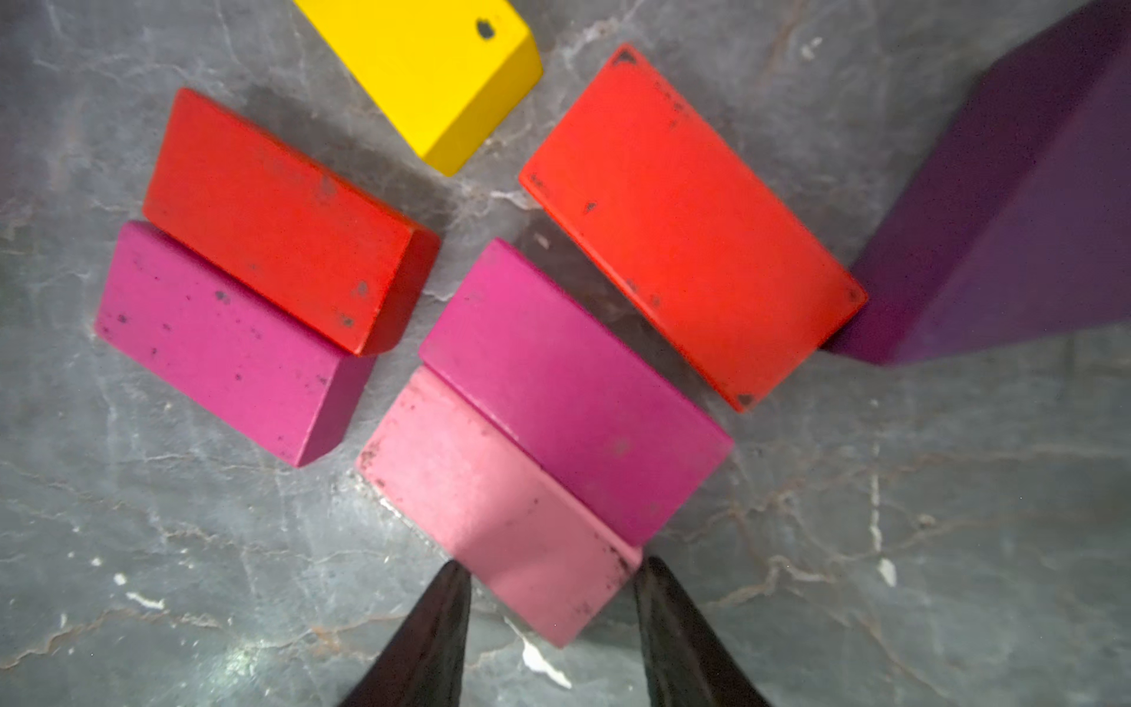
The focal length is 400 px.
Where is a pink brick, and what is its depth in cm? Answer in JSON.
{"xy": [277, 381], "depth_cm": 8.9}
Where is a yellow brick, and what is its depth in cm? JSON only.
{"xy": [442, 60], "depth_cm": 7.5}
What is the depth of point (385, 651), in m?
0.065
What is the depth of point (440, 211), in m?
0.093
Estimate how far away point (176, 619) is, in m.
0.122
